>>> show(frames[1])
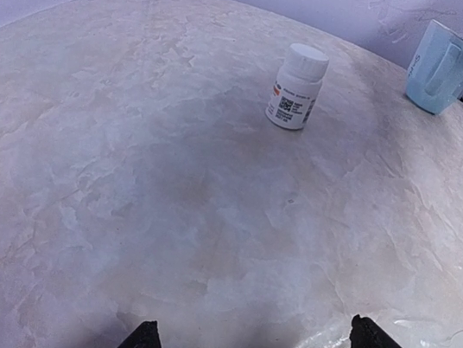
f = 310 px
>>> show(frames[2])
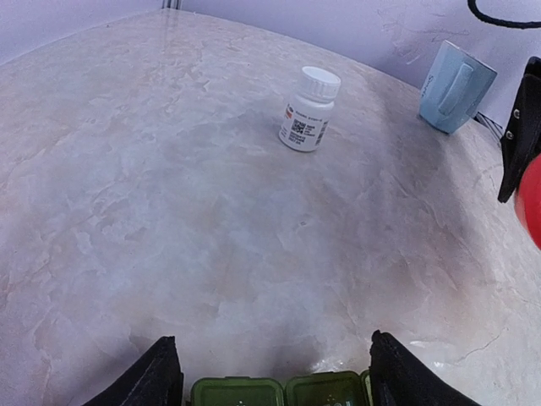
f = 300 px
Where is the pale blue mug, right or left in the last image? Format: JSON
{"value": "right"}
